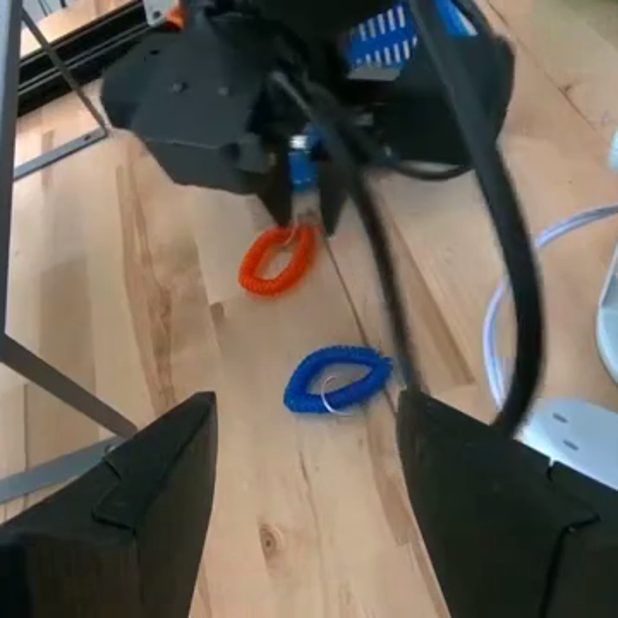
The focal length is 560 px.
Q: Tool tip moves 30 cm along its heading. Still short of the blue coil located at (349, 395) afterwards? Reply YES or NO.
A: NO.
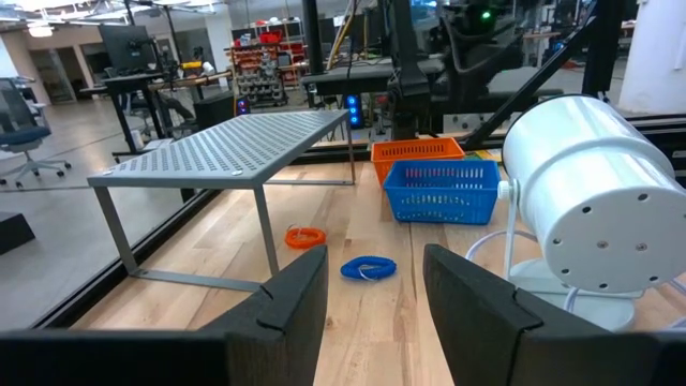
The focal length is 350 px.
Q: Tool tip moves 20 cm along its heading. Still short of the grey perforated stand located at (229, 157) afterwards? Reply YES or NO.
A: YES.
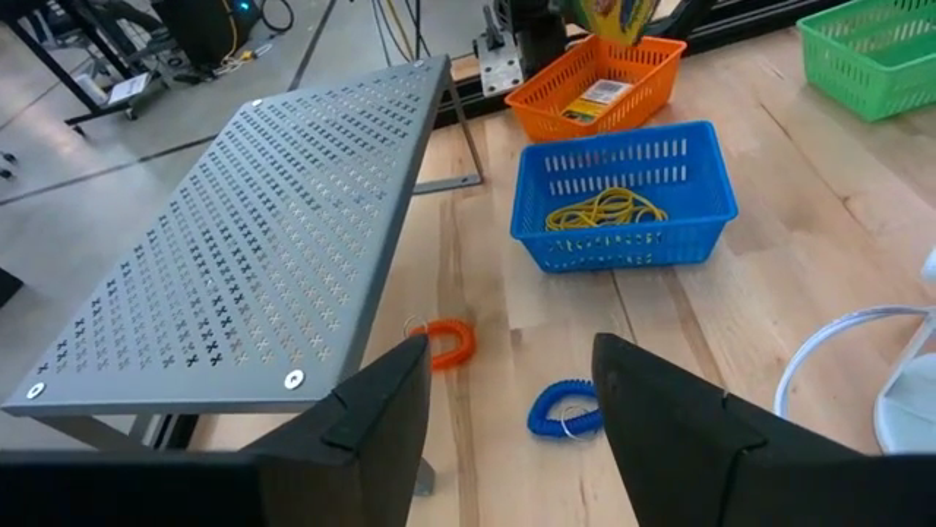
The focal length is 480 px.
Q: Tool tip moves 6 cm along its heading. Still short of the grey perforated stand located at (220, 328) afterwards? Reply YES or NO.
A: YES.
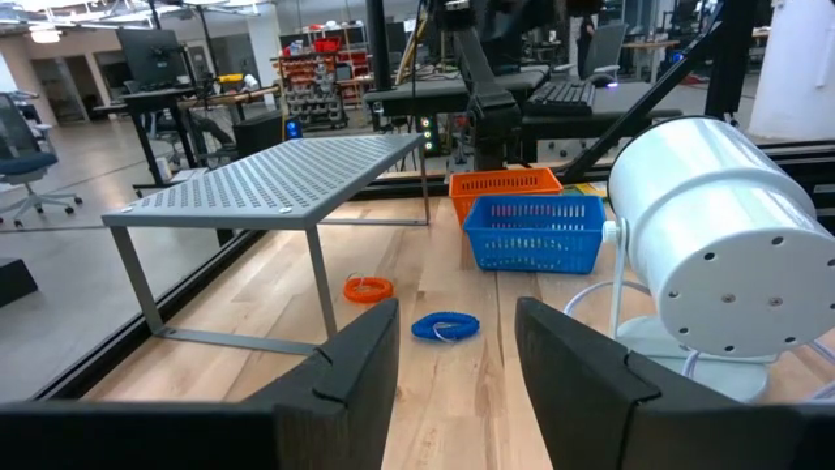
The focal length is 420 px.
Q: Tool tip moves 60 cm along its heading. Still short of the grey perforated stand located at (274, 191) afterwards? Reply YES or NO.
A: NO.
